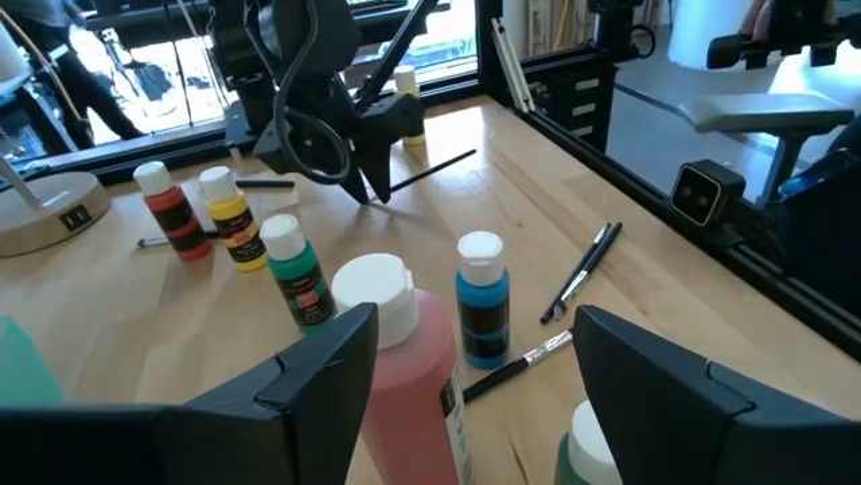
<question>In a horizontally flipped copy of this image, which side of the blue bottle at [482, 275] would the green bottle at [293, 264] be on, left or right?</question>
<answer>Right.</answer>
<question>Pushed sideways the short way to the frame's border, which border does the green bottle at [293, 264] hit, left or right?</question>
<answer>Left.</answer>
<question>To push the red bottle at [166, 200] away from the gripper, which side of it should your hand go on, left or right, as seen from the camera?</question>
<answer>Right.</answer>
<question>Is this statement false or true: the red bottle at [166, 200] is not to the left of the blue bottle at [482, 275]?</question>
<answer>False.</answer>
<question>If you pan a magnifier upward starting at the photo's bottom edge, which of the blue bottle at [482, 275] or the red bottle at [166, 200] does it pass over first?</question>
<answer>The blue bottle.</answer>
